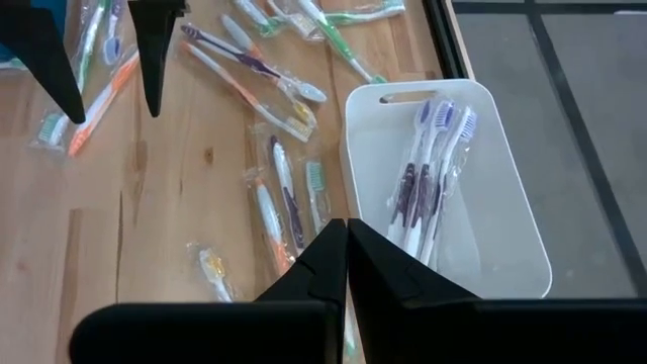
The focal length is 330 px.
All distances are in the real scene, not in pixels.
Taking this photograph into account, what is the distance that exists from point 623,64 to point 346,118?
201.6 cm

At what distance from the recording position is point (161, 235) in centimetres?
30.4

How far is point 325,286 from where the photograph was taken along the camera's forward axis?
63 mm

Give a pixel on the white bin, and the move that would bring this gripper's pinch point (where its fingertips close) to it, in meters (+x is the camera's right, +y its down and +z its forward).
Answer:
[504,217], offset (0.151, 0.015, 0.179)

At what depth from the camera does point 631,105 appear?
1.509 meters

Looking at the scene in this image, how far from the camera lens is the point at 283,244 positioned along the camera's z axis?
0.309 metres

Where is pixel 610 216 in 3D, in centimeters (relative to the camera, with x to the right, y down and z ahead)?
(116.7, 15.2, 131.5)

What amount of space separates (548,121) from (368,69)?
1.399 m

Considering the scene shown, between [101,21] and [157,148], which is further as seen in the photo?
[101,21]

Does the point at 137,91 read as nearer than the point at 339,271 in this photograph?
No

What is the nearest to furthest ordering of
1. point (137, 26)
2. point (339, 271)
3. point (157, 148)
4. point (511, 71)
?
point (339, 271) < point (137, 26) < point (157, 148) < point (511, 71)

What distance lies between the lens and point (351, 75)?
382 mm

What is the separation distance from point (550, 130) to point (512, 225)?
4.654 ft

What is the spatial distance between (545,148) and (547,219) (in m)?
0.314

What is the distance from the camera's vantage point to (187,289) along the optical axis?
29.2cm

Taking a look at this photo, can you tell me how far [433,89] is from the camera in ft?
0.994

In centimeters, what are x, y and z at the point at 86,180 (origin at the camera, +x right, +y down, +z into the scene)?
(-22.4, 0.1, 31.1)

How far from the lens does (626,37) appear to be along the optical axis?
1.643 meters
